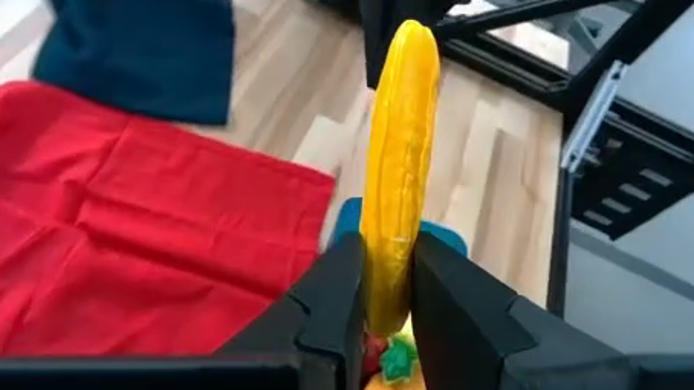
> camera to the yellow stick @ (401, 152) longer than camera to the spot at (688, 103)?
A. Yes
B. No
B
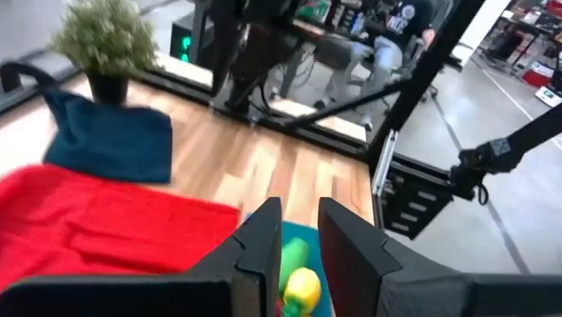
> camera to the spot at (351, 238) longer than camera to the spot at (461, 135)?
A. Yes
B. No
B
